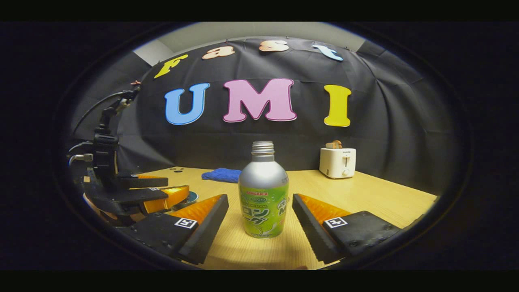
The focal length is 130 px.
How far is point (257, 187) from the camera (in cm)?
14.1
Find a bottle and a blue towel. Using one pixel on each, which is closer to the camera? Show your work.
Bottle: at (264, 177), depth ≈ 14.4 cm
Blue towel: at (222, 174), depth ≈ 56.0 cm
Comparison: 14.4 < 56.0
Closer: bottle
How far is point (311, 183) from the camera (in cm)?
46.7
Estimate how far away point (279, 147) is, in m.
0.647
